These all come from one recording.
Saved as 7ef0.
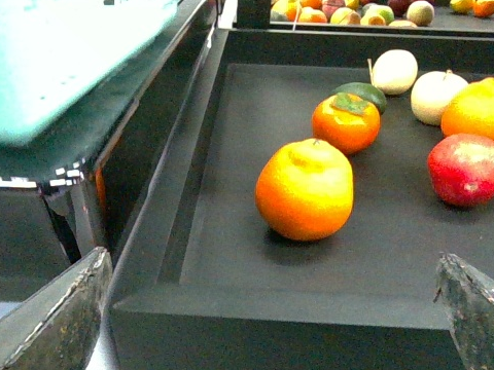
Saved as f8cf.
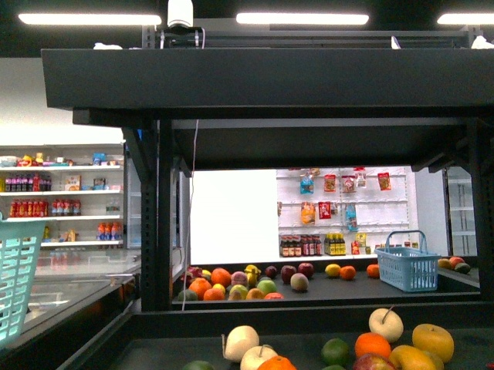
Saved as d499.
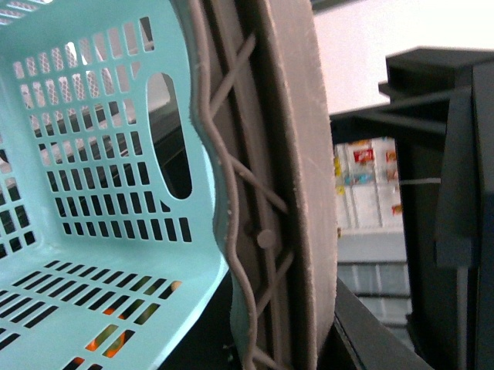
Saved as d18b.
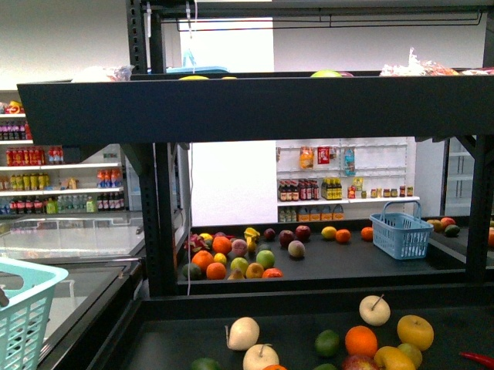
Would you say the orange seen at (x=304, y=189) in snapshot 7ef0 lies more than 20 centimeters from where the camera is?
Yes

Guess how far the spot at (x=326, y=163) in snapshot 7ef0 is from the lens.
Roughly 35.7 centimeters

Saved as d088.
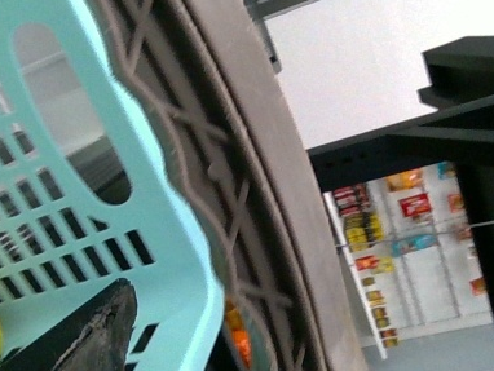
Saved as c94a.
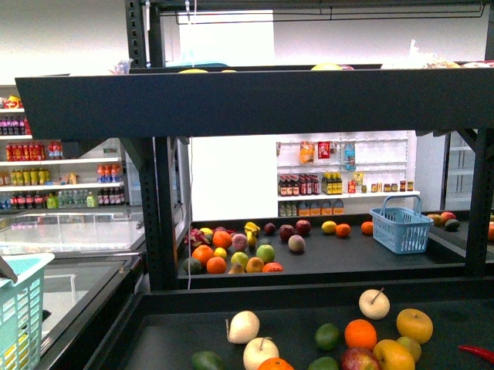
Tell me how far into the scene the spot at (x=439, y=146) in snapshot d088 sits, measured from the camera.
Roughly 60.0 centimeters

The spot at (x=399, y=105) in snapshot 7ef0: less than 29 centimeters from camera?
No

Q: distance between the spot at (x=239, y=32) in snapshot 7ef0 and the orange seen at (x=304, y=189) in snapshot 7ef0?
Roughly 55.3 centimeters

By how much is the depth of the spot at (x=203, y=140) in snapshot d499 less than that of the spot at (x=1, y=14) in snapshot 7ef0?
8.5 centimeters

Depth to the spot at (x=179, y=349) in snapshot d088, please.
Roughly 28.3 centimeters

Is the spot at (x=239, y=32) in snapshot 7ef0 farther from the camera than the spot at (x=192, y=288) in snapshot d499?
Yes

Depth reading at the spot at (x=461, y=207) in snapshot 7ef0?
Roughly 44.1 centimeters

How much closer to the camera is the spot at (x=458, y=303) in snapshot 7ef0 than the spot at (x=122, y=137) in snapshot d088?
19.5 centimeters

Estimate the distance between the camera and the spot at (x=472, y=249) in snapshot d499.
Roughly 23.9 centimeters

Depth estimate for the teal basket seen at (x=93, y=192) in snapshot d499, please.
Roughly 30.1 centimeters

